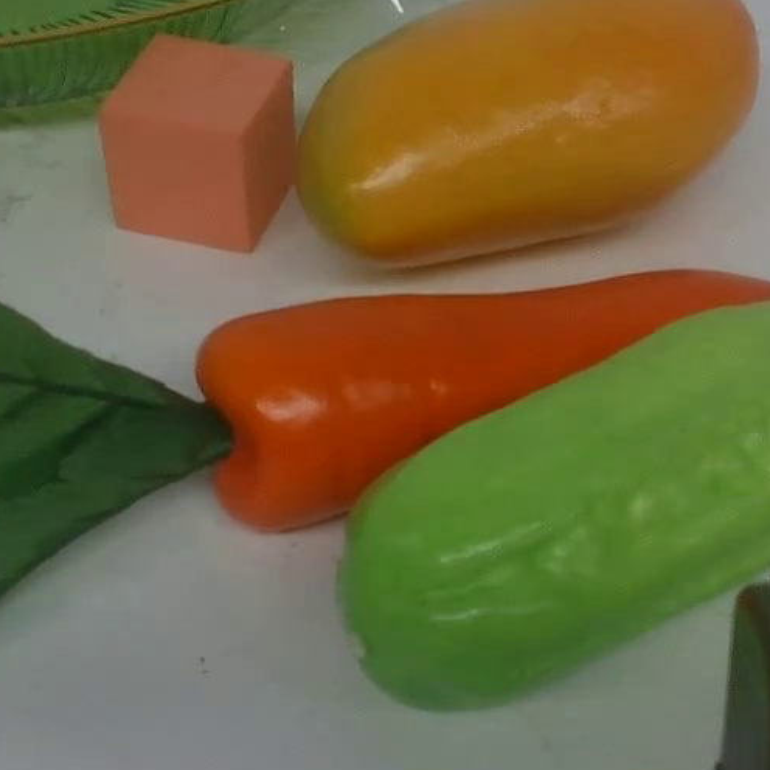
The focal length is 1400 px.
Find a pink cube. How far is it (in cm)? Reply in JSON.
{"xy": [199, 129], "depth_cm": 31.5}
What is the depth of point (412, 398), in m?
0.259
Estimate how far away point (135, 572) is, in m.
0.270
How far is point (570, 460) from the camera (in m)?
0.229
